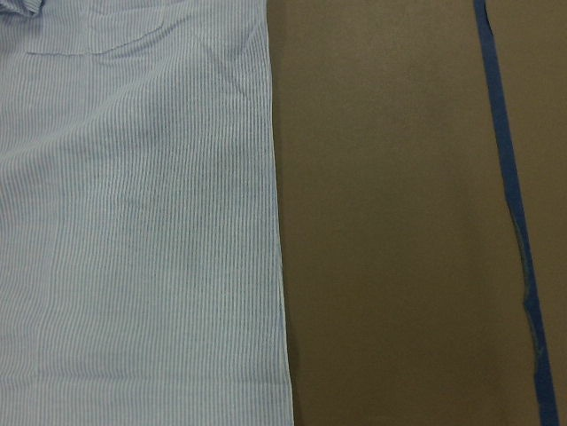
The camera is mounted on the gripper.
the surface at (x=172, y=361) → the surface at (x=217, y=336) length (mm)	32
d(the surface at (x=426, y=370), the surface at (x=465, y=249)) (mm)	77
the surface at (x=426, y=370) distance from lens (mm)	241
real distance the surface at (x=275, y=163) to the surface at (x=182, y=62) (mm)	104
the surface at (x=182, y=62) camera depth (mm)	300
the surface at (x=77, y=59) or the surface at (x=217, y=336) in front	surface at (x=217, y=336)
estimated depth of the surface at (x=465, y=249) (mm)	254
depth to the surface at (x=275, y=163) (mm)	280
